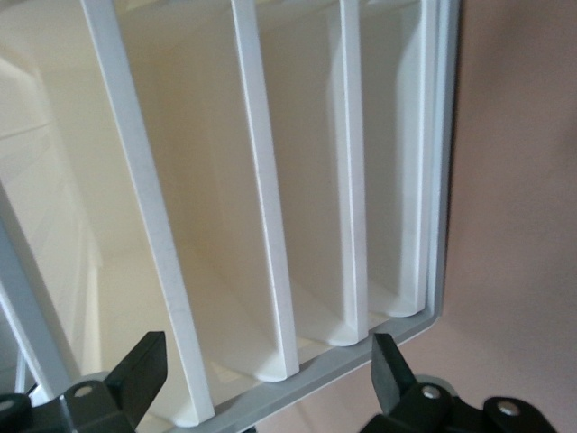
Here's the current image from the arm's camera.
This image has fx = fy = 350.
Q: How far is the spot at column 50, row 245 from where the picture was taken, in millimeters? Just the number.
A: 239
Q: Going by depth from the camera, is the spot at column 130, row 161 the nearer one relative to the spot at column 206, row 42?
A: yes
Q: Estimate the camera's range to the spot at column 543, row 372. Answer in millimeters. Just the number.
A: 246
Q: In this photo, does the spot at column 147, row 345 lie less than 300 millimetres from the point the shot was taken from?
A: yes
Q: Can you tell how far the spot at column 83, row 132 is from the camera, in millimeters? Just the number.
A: 447
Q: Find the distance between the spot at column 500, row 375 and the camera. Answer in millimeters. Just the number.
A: 278
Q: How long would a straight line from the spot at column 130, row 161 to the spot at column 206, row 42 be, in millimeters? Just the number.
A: 110
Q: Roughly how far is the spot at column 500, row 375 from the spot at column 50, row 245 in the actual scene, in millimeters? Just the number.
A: 353
